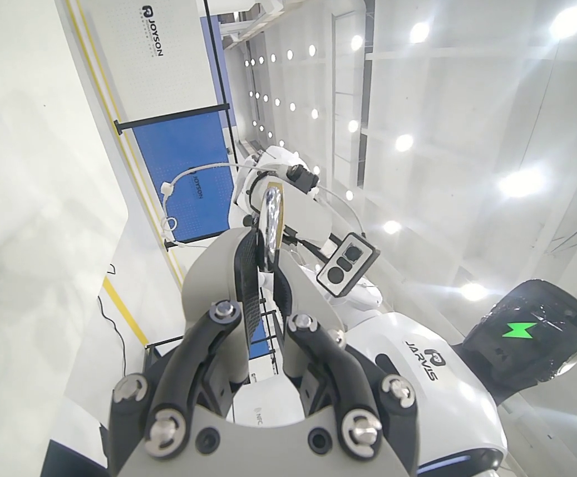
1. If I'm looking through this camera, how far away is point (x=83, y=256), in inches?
It's about 14.7 inches away.
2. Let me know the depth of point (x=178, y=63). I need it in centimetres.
Its depth is about 258.0 centimetres.
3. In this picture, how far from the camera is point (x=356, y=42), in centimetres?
About 958.4 centimetres.
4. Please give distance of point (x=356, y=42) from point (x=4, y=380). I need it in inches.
About 471.2 inches, straight-line.
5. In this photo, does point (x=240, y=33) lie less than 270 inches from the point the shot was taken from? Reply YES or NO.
NO
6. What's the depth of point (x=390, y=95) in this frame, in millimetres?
About 9039 millimetres from the camera.
